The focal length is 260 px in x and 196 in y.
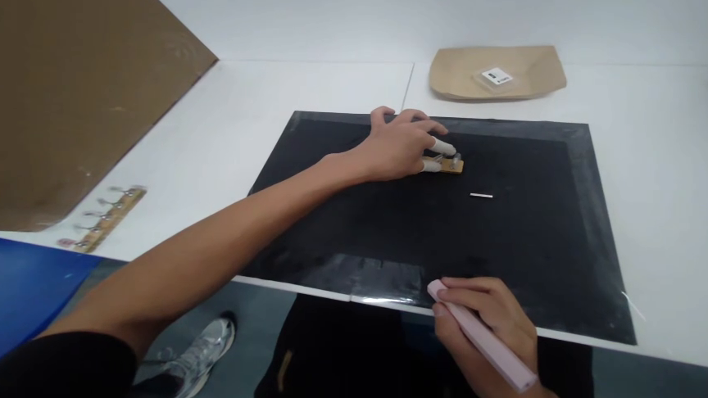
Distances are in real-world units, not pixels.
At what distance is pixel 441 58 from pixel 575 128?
0.244 meters

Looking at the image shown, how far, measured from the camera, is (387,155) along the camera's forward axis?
241 millimetres

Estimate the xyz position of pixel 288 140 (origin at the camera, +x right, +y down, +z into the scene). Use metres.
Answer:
(-0.102, -0.124, 0.408)

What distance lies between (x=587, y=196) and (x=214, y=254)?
38.7 centimetres

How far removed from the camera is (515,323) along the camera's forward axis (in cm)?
20.6

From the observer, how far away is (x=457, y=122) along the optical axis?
0.349 meters

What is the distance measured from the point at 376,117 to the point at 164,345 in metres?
1.182

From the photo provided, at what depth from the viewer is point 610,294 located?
0.244 meters

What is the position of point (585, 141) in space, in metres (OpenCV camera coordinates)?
(0.305, -0.100, 0.293)

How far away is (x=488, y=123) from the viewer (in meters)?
0.338

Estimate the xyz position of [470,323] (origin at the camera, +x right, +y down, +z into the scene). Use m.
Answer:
(0.094, 0.129, 0.219)

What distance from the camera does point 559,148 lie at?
0.985ft

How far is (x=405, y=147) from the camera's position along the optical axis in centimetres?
24.6

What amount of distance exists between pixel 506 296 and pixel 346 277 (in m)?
0.163

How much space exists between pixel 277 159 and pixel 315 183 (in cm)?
19.3

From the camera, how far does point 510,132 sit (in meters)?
0.325

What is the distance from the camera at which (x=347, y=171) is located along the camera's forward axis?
0.776 feet
